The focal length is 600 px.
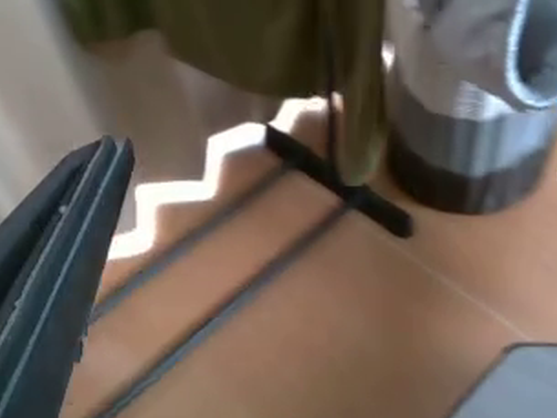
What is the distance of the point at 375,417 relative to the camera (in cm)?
93.2

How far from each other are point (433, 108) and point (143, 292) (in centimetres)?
60.2

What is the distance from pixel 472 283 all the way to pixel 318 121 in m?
0.507

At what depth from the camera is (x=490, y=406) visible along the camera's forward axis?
2.040 feet

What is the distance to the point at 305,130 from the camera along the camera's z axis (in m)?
1.338

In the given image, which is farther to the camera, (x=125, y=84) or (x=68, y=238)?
(x=125, y=84)

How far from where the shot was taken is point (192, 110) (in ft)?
3.684

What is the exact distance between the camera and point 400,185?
1195 millimetres

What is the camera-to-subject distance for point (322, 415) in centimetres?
94.1

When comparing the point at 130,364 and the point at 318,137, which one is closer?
the point at 130,364

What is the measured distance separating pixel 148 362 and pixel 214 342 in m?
0.112

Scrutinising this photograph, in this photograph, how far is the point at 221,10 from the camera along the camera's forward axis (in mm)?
740

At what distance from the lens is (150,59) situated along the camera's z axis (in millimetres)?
999

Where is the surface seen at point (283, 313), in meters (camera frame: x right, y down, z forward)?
(0.010, 0.180, 1.056)

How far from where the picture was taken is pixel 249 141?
4.336 ft

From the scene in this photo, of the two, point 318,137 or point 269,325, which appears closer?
point 269,325

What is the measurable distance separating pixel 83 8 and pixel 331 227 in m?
0.604

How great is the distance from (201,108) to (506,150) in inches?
22.47

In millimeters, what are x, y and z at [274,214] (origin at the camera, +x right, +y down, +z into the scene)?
(-7, 9, 1195)

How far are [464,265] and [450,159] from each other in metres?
0.211

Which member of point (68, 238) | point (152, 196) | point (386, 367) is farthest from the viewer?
point (152, 196)

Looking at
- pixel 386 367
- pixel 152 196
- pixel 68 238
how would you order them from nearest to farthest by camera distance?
pixel 68 238, pixel 386 367, pixel 152 196

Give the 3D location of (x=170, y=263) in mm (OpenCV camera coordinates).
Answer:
(-200, 101, 1136)
